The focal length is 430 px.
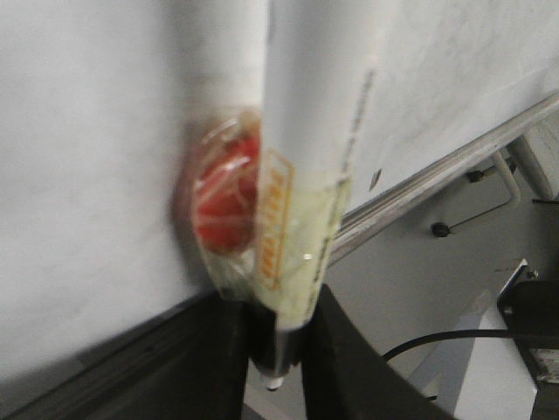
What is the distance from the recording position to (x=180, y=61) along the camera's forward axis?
2.85 inches

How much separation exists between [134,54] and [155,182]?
25mm

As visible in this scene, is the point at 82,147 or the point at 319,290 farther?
the point at 319,290

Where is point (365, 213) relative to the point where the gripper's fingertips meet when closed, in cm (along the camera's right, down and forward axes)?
(3.4, -2.5, 5.5)

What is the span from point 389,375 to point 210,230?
0.043 metres

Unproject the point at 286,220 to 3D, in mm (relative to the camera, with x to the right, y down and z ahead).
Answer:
(1, 5, 78)

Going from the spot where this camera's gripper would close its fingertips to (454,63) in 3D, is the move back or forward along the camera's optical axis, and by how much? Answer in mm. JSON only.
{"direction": "forward", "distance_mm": 41}

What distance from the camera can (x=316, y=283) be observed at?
9.1 cm

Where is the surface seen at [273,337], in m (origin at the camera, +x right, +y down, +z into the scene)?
(-0.001, 0.033, 0.099)

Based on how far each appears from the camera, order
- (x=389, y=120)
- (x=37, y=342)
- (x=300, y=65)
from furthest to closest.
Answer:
(x=389, y=120), (x=37, y=342), (x=300, y=65)

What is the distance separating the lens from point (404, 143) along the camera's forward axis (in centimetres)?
16.5

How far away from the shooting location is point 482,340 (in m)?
0.398

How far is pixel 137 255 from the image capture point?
0.090m

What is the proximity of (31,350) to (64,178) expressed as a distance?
38 mm

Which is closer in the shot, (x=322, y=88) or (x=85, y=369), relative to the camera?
(x=322, y=88)

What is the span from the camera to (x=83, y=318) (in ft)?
0.292

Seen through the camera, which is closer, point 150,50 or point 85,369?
point 150,50

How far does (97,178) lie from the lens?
73 millimetres

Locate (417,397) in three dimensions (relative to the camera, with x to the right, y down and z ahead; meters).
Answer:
(0.021, 0.032, 0.068)

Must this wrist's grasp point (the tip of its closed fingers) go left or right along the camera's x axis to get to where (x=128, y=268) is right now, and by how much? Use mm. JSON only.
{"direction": "left", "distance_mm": 31}

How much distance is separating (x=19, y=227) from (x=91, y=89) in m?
0.025

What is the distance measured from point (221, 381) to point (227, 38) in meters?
0.058

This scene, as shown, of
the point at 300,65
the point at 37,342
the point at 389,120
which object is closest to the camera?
the point at 300,65

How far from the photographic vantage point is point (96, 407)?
95 mm

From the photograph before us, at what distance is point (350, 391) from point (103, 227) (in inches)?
2.03

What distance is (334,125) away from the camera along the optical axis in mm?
65

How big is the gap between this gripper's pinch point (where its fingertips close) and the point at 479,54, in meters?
0.130
